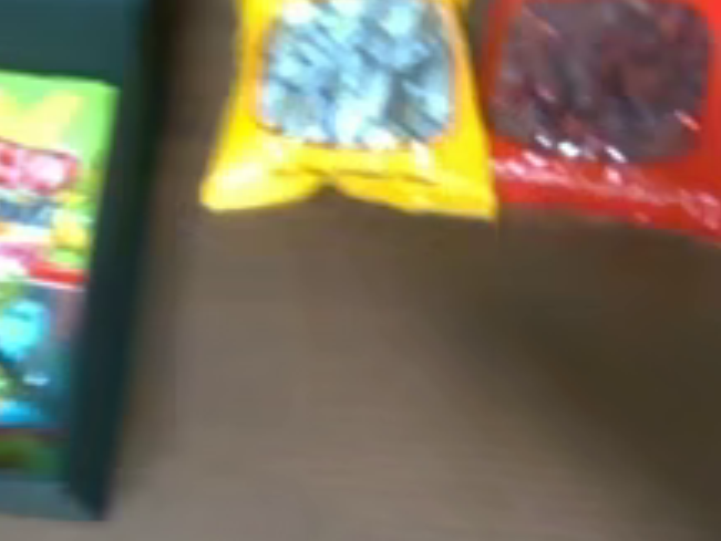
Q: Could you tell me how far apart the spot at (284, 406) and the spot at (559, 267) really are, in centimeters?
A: 12.2 cm
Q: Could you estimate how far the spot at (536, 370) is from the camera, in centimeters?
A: 42.6 cm
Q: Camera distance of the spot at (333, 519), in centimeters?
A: 39.9 cm
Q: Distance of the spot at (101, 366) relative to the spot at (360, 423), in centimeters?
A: 10.2 cm
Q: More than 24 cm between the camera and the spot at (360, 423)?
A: yes
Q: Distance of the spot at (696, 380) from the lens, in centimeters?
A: 42.9 cm
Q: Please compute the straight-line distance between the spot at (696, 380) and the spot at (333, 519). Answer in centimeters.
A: 14.5 cm
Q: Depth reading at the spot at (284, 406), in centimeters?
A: 41.4 cm
